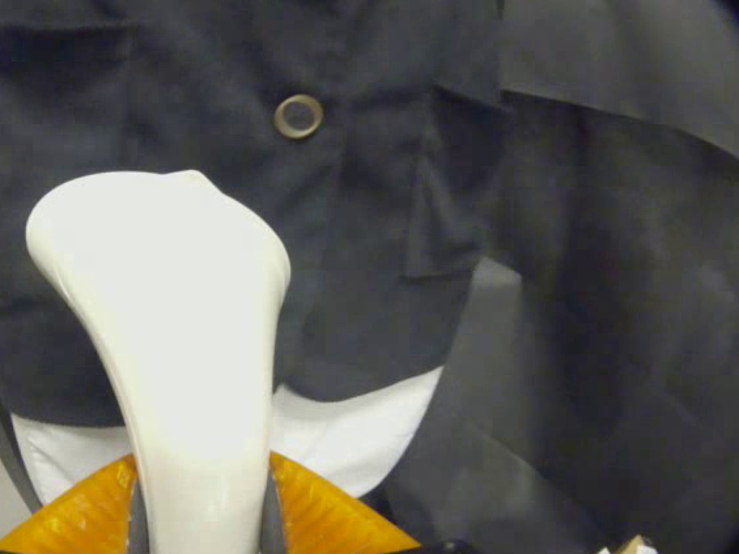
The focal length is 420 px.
The distance between the lens and the dark jacket @ (x=200, y=73) is 17 centimeters.
The distance between the lens and the point at (x=5, y=154) is 13 centimeters.
The distance between the lens and the point at (x=26, y=545) is 5 centimeters.
The distance between the lens and the point at (x=369, y=63) is 22 centimeters.
